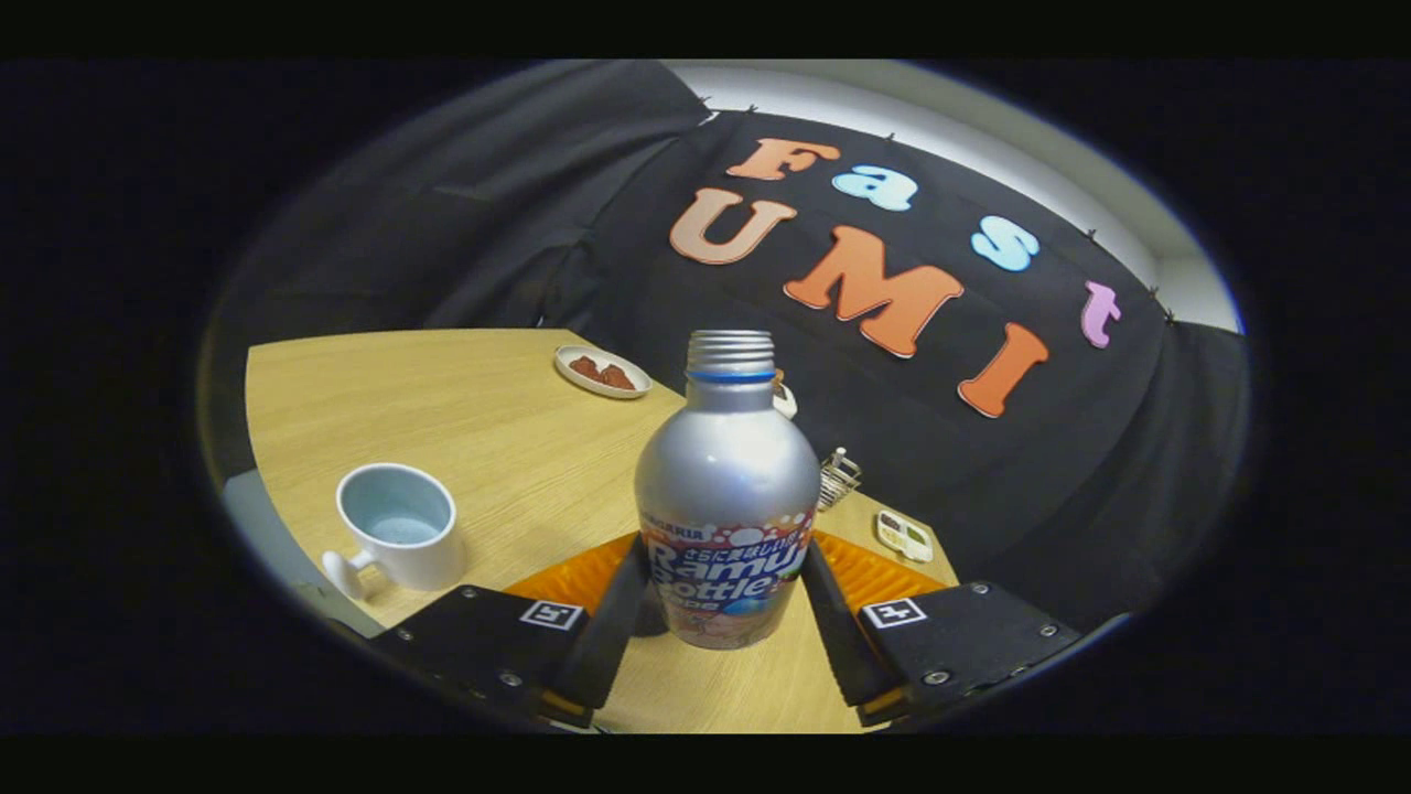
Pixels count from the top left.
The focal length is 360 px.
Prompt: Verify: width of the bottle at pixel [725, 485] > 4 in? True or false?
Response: false

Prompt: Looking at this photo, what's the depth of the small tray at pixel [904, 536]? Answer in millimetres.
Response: around 633 mm

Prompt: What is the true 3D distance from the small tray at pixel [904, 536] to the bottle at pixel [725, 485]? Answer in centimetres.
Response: around 73.2 cm

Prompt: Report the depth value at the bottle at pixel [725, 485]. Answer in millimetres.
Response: around 100 mm

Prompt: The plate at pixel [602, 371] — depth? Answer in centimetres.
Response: around 71.9 cm

